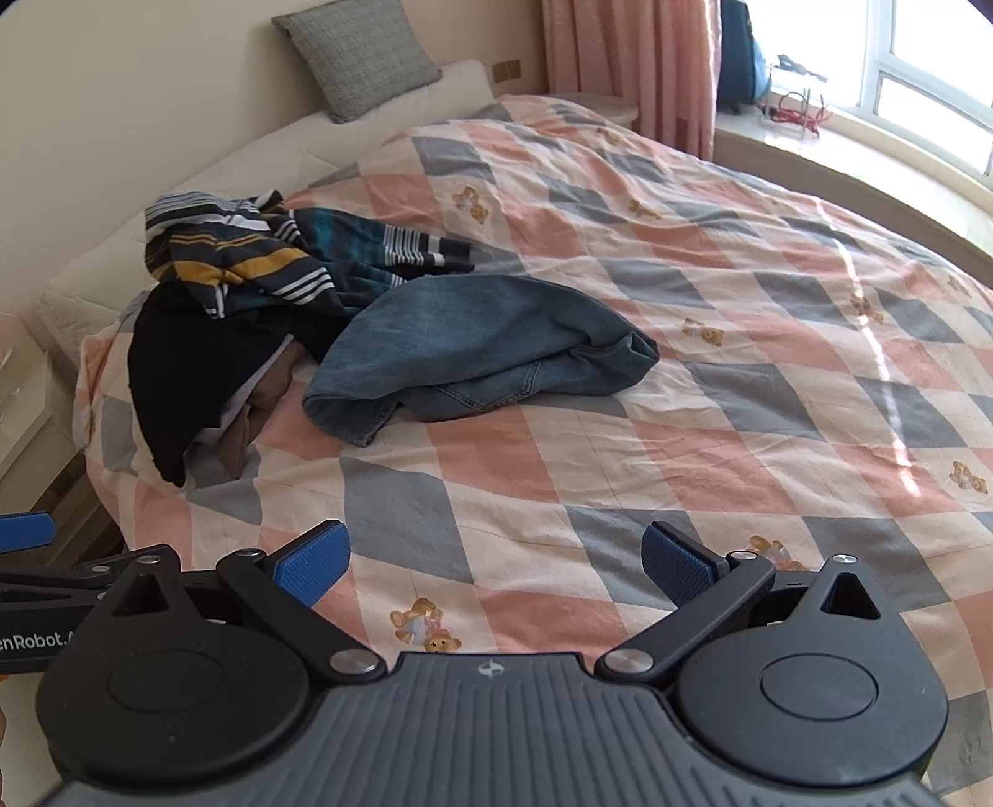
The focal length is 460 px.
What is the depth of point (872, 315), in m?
0.58
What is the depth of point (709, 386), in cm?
55.4
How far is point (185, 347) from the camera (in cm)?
52.7
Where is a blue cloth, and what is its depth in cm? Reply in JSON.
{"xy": [450, 346], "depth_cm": 55.4}
